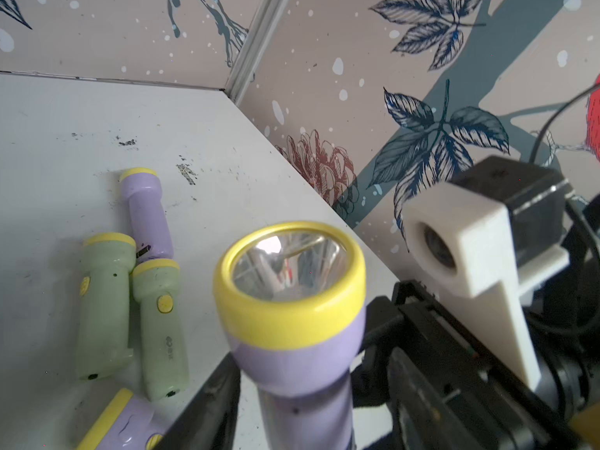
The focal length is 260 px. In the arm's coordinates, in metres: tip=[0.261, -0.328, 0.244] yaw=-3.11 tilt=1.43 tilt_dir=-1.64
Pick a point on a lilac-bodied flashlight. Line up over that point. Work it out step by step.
Lilac-bodied flashlight: pixel (139, 181)
Where the gripper would land: below the image
Offset right in the image ≈ -0.142 m
Offset up in the image ≈ 0.242 m
Image right, in the arm's axes = (cos(yaw), sin(yaw)) = (cos(-3.11), sin(-3.11)) = (-1.000, -0.032)
Image up, in the arm's axes = (-sin(yaw), cos(yaw)) = (0.032, -1.000)
Move = offset right · image right + offset up · image up = -0.142 · (-1.000, -0.032) + 0.242 · (0.032, -1.000) = (0.150, -0.237) m
Target = tip + move = (0.261, -0.328) + (0.150, -0.237) = (0.411, -0.565) m
Length of the move = √(0.150² + (-0.237)²) = 0.280 m
Lined up already (within 0.02 m)? 0.280 ≥ 0.02, so no
